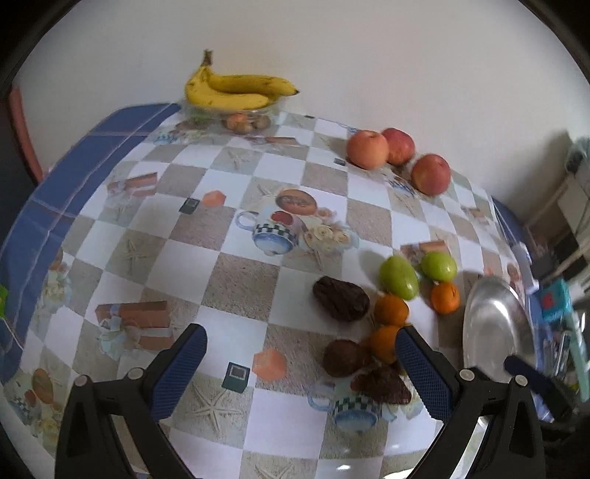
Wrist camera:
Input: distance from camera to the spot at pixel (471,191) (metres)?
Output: The camera is 0.421 metres from the spot at pixel (471,191).
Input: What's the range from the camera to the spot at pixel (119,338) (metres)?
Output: About 0.163 metres from the camera.
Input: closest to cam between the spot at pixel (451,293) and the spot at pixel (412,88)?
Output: That would be the spot at pixel (451,293).
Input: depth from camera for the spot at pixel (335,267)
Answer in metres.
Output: About 0.251 metres from the camera.
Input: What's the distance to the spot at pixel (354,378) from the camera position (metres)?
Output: Around 0.191 metres.
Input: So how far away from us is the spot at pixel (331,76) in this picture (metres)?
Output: Its depth is about 0.352 metres.
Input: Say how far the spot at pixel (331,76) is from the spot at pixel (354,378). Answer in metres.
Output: About 0.516 metres.
